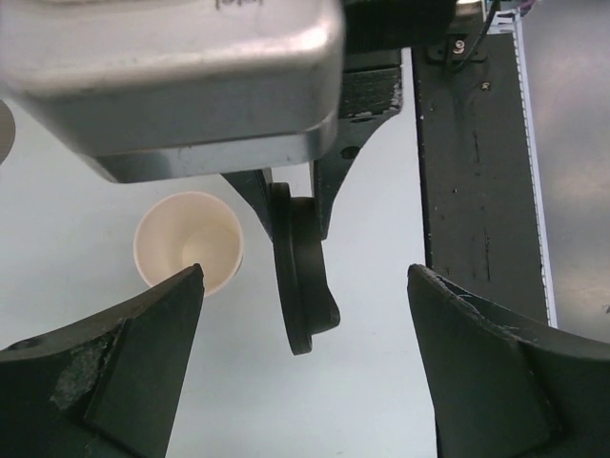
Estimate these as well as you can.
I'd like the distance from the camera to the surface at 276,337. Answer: 0.376 m.
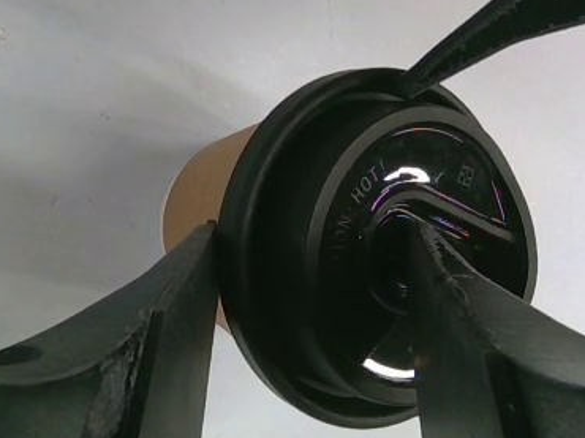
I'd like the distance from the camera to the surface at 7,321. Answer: 0.196 m.
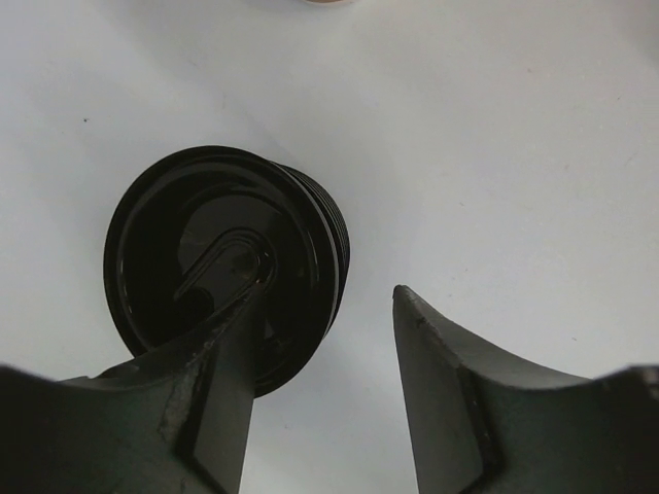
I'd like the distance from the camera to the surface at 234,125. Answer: 0.216 m.
